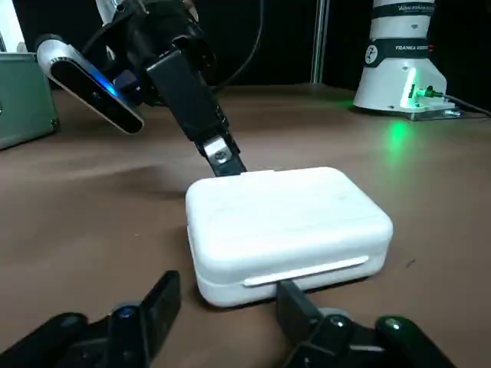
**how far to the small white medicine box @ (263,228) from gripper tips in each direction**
right by 17 millimeters, up by 31 millimeters, back by 1 millimeter

